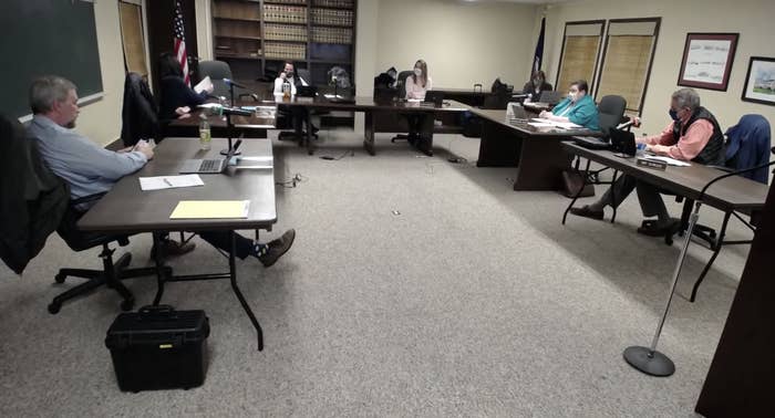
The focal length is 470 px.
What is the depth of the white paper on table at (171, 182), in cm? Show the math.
Edges: (139, 184), (202, 180)
Actual span across the view: about 29.7 cm
Span in pixels = sqrt((202 - 139)^2 + (184 - 180)^2) = 63 px
Distance = focal length * actual span / span in pixels = 470 * 29.7 / 63 = 221.6 cm
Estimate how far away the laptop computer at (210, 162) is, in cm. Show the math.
Edges: (179, 172), (240, 152)
Actual span across the view: about 34.5 cm
Span in pixels = sqrt((240 - 179)^2 + (172 - 152)^2) = 64 px
Distance = focal length * actual span / span in pixels = 470 * 34.5 / 64 = 253.4 cm
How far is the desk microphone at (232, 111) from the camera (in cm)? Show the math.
Edges: (210, 110), (253, 112)
Actual span across the view: about 25.3 cm
Span in pixels = sqrt((253 - 210)^2 + (112 - 110)^2) = 43 px
Distance = focal length * actual span / span in pixels = 470 * 25.3 / 43 = 276.5 cm
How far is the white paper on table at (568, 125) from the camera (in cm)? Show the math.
Edges: (555, 125), (582, 126)
Actual span across the view: about 27.2 cm
Span in pixels = sqrt((582 - 555)^2 + (126 - 125)^2) = 27 px
Distance = focal length * actual span / span in pixels = 470 * 27.2 / 27 = 473.5 cm
